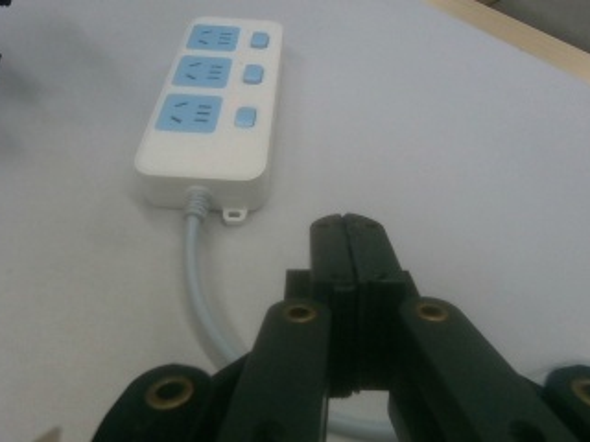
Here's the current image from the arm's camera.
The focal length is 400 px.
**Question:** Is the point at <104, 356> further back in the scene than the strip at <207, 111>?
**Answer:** No.

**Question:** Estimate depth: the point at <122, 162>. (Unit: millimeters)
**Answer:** About 250 mm from the camera.

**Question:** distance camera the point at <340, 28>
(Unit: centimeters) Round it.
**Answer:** 36 cm from the camera.

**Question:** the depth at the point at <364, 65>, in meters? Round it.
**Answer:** 0.32 m from the camera.

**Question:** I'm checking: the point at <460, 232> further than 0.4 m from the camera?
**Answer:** No.

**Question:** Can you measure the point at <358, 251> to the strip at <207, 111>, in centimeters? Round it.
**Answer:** Estimated: 17 cm.

